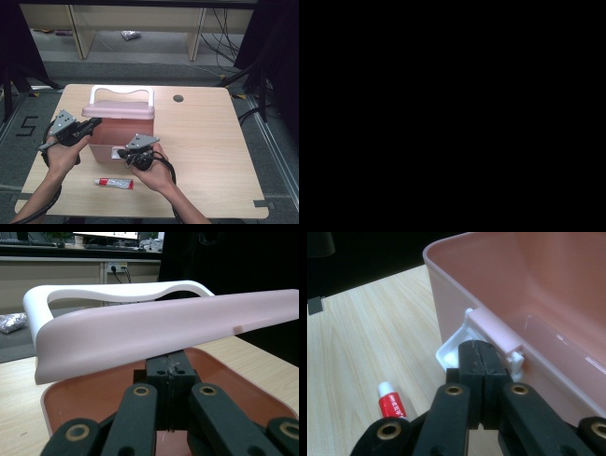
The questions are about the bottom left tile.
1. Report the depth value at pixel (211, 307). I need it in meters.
around 0.12 meters
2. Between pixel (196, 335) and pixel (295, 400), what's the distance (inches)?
around 17 inches
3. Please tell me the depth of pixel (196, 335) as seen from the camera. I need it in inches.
around 4 inches
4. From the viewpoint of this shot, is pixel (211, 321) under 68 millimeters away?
no
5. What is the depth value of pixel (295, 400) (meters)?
around 0.41 meters
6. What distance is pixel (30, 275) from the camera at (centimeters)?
around 130 centimeters
